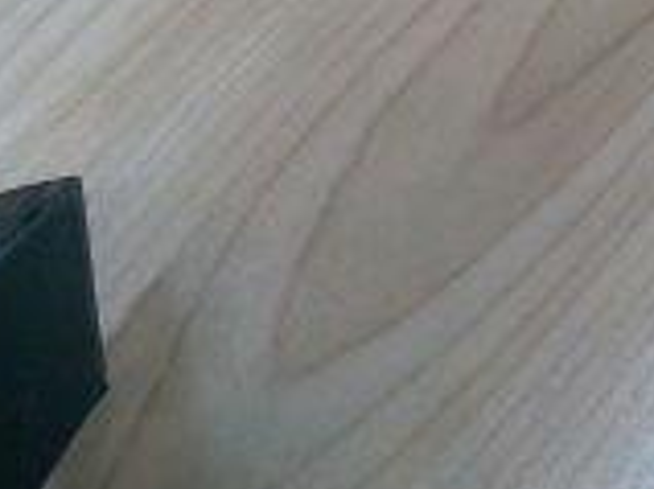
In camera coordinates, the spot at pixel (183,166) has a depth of 11.0 cm.
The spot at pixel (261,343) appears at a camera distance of 10.1 cm.
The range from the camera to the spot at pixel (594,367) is 9.6 cm.
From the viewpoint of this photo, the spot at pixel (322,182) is 10.7 cm away.
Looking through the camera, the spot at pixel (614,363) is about 9.6 cm away.
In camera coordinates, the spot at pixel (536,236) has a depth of 10.2 cm.
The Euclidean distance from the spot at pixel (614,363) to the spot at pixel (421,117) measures 3.7 cm.
